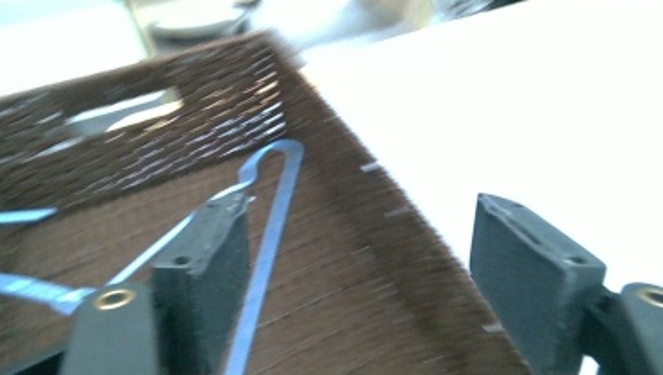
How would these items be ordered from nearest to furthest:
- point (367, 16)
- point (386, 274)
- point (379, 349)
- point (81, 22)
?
point (379, 349)
point (386, 274)
point (81, 22)
point (367, 16)

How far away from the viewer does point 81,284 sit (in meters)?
0.290

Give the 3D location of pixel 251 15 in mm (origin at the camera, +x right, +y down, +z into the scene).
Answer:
(-399, -852, 1926)

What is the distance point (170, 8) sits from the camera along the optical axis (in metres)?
1.237

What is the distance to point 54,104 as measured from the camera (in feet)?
0.930

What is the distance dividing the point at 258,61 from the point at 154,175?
0.142 metres

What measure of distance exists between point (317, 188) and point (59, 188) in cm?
22.0

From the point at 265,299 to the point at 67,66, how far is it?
4.106ft

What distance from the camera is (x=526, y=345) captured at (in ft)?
0.268

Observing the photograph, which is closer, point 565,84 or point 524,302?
point 524,302

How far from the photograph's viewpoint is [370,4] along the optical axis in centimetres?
197.4

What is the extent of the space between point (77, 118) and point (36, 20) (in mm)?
1073

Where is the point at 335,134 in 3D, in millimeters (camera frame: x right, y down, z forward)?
(2, -38, 280)

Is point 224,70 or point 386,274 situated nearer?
point 386,274

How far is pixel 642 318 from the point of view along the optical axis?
0.200 ft

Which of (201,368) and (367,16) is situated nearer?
(201,368)

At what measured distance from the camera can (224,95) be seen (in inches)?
13.35

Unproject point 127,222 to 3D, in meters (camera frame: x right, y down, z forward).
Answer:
(-0.178, 0.030, 0.331)

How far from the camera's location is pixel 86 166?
0.323 m

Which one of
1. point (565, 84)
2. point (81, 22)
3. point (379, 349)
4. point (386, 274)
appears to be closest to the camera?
point (379, 349)

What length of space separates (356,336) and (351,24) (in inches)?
70.84

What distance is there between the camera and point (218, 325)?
7.8cm

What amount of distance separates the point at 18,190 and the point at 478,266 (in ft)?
1.179
